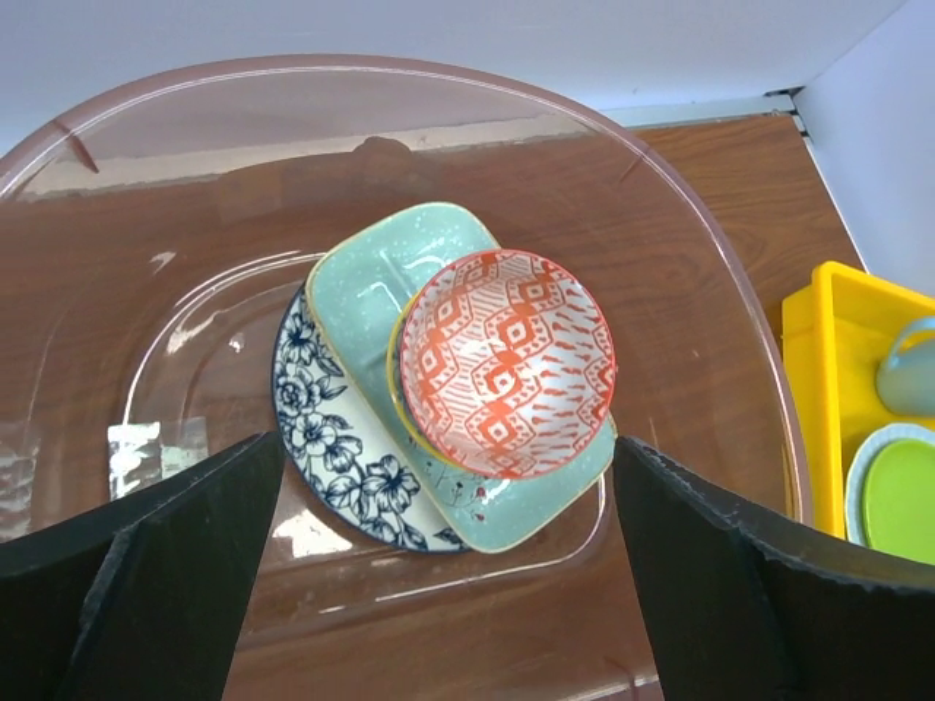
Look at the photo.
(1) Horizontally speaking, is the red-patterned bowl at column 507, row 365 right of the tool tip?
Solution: yes
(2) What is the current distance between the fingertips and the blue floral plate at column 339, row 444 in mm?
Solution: ~220 millimeters
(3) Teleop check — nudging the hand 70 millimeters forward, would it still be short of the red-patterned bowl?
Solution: yes
